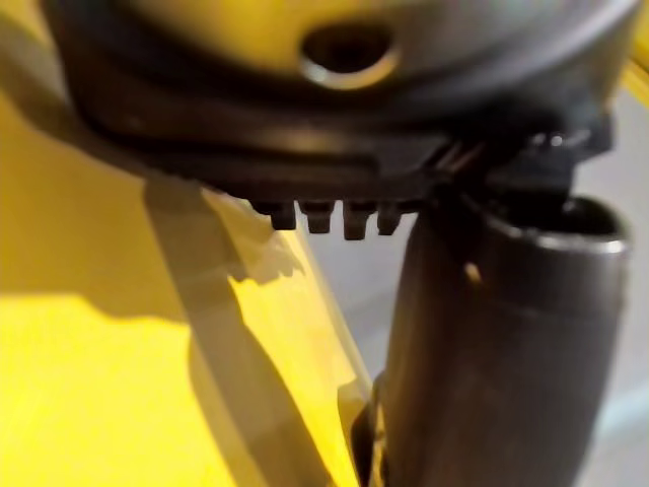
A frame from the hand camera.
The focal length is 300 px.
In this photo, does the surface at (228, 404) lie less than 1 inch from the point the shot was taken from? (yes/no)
No
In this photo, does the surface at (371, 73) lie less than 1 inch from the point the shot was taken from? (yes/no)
No
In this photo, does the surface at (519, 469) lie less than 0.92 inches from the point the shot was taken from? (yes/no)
No
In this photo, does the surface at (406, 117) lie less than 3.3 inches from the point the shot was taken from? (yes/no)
Yes
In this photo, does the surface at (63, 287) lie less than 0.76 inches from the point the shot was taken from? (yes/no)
No
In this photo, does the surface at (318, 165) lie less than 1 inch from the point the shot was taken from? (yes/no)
No
